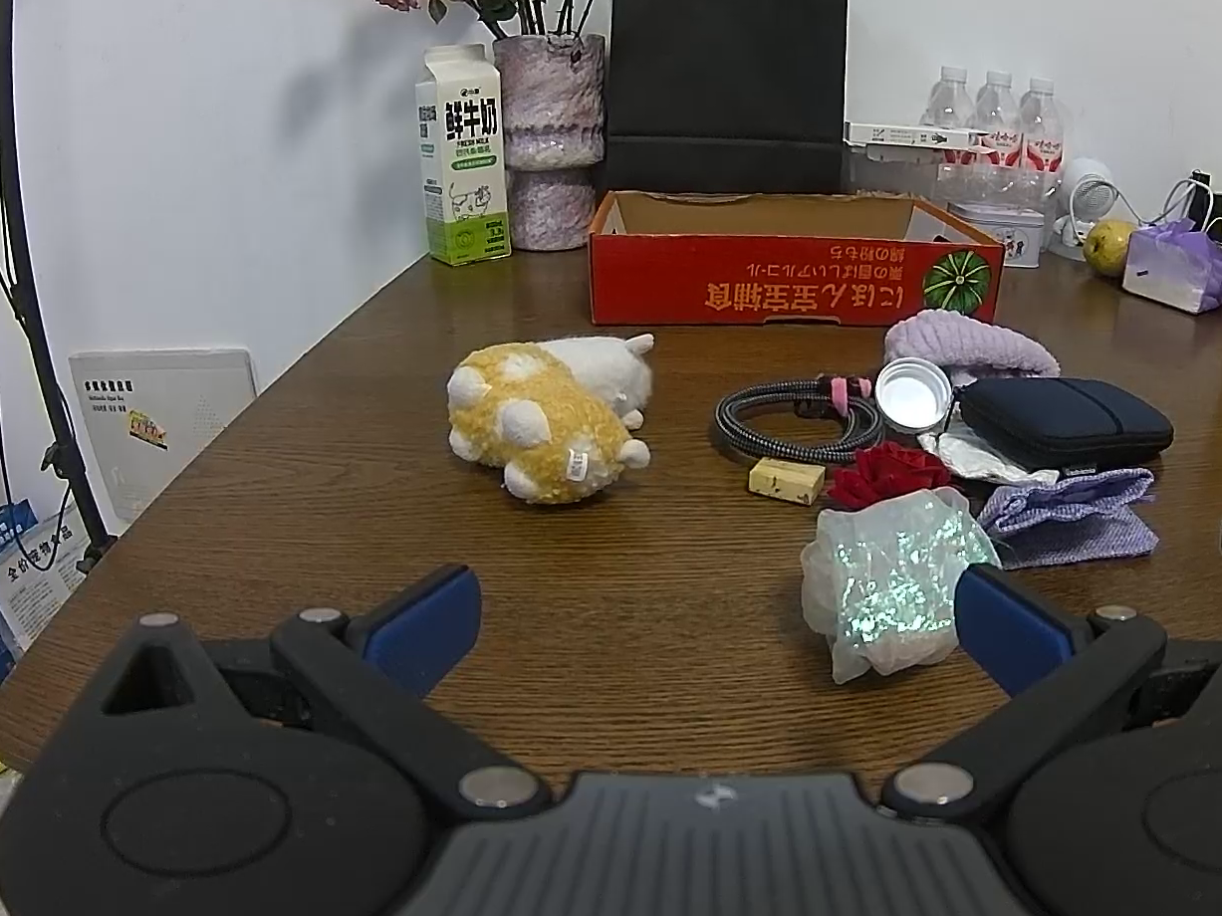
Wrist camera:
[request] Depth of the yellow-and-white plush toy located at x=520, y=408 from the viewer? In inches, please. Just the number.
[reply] 12.2
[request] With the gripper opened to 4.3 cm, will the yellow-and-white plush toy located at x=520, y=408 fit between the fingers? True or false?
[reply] False
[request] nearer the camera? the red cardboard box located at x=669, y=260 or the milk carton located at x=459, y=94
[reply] red cardboard box
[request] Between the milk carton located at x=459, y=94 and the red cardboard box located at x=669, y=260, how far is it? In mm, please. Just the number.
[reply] 338
